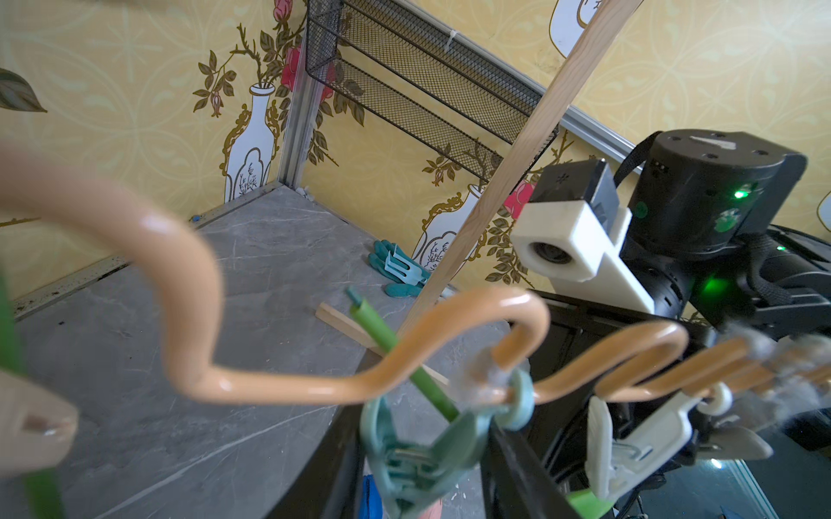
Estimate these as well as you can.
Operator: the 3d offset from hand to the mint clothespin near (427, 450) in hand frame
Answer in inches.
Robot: right: 0.1 inches / down: 0.1 inches / back: 0.3 inches
